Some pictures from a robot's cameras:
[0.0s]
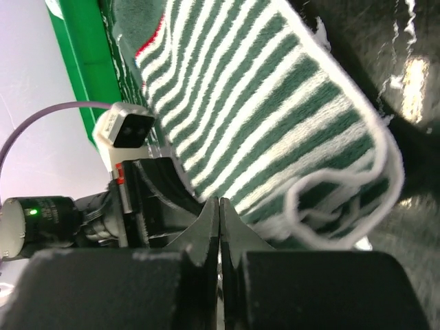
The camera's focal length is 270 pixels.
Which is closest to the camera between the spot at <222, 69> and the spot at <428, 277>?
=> the spot at <428, 277>
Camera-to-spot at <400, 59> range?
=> about 10.8 cm
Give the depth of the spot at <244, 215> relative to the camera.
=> about 19.8 cm
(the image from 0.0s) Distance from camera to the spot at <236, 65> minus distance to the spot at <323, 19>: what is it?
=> about 4.0 cm
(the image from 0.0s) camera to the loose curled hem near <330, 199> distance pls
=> about 13.7 cm
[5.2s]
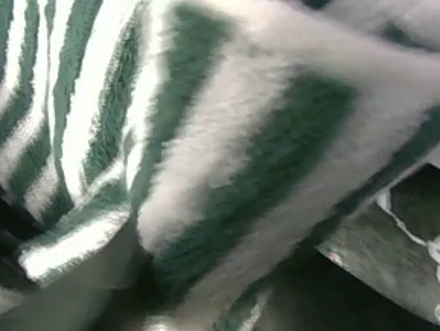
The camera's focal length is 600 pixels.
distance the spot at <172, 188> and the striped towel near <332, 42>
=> about 3.5 cm
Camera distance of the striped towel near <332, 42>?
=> about 6.5 cm
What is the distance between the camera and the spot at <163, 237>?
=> about 9.8 cm
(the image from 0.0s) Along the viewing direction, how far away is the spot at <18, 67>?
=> about 63.1 cm
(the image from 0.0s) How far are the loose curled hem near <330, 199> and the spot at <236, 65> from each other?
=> about 9.9 cm
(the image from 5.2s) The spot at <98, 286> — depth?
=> about 9.4 cm
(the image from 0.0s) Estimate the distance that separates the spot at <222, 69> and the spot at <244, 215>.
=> about 10.4 cm
